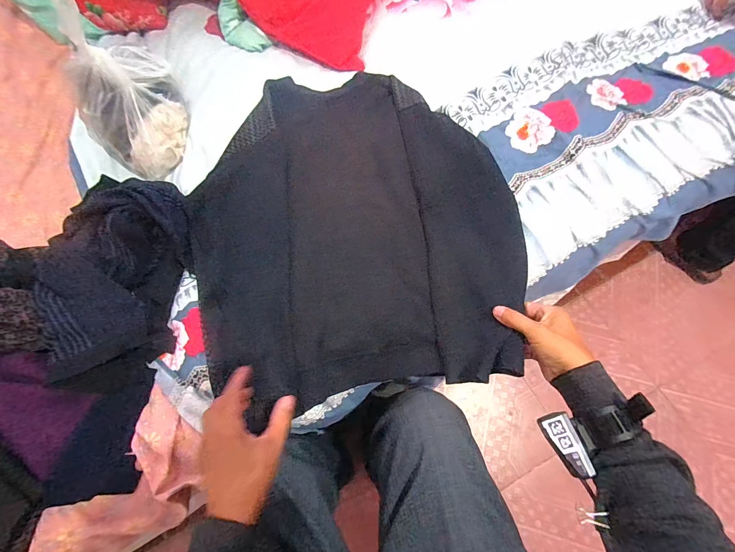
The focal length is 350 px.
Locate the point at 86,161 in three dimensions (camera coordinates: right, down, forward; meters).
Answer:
(-0.534, -0.218, 0.657)

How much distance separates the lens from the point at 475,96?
0.678 metres

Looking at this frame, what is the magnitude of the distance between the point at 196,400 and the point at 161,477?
0.110 metres

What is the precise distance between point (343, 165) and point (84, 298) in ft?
1.468

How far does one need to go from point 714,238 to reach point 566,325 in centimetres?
89.6

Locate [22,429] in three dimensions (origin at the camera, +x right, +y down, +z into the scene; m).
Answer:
(-0.432, 0.192, 0.433)

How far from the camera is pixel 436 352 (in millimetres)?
545

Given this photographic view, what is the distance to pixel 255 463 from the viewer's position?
379 millimetres

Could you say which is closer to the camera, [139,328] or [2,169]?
[139,328]

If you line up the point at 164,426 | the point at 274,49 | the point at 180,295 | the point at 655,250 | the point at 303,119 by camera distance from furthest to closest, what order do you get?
the point at 655,250
the point at 274,49
the point at 303,119
the point at 180,295
the point at 164,426

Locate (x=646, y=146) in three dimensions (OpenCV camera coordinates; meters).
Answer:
(0.521, -0.241, 0.647)

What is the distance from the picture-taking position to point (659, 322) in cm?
101.3

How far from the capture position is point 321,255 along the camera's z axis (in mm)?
568

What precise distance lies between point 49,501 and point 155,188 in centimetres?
46.2

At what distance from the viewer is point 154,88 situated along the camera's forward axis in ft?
2.054

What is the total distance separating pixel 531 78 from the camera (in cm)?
67.8

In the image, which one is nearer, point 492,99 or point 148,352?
point 148,352

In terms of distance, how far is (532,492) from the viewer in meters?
0.891

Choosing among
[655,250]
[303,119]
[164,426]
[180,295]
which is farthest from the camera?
[655,250]

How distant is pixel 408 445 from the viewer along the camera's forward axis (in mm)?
461

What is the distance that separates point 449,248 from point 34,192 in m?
0.763

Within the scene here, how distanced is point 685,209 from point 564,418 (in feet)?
1.826

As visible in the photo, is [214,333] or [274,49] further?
[274,49]
